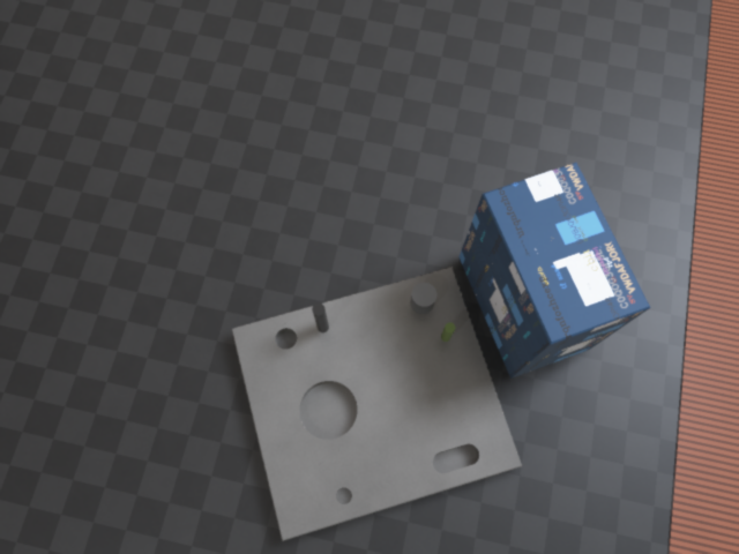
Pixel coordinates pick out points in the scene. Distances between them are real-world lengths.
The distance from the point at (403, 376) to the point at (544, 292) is 3.9 inches.
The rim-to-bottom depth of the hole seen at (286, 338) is 0.3 inches.
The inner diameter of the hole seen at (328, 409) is 1.2 inches.
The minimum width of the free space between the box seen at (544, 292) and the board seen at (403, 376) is 0.3 inches.
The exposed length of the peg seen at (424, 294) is 0.6 inches.
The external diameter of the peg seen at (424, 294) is 0.5 inches.
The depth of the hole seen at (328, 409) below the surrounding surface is 0.3 inches.
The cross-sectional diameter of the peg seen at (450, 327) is 0.2 inches.
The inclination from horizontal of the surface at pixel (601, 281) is 0°.
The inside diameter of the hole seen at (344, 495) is 0.3 inches.
